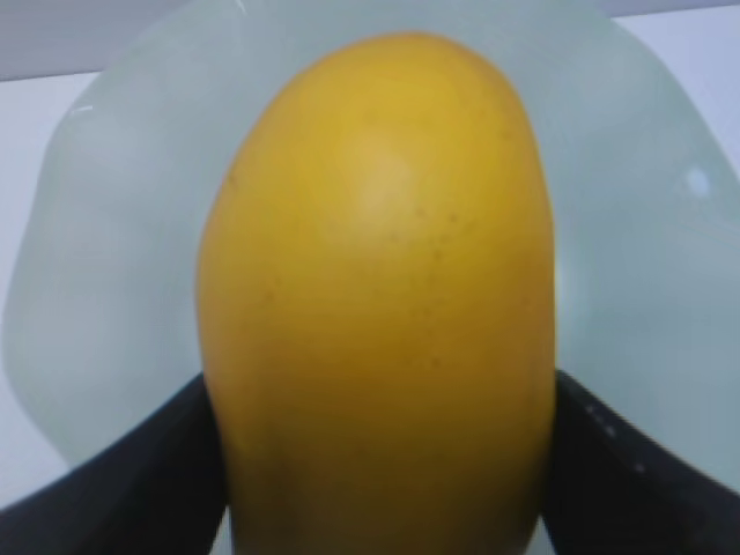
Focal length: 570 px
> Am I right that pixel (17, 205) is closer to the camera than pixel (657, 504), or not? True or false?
False
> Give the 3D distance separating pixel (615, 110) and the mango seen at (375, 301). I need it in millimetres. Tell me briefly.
Pixel (615, 110) and the mango seen at (375, 301) are 196 millimeters apart.
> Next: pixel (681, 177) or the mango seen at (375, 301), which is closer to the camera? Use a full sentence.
Measured from the camera, the closer of pixel (681, 177) and the mango seen at (375, 301) is the mango seen at (375, 301).
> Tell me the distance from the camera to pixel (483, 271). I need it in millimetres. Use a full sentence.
Relative to the camera, pixel (483, 271) sits at a depth of 86 millimeters.
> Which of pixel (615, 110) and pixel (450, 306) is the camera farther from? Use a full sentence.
Of pixel (615, 110) and pixel (450, 306), the more distant from the viewpoint is pixel (615, 110).
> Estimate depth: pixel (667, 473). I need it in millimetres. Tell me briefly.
The z-distance from the camera to pixel (667, 473) is 79 millimeters.
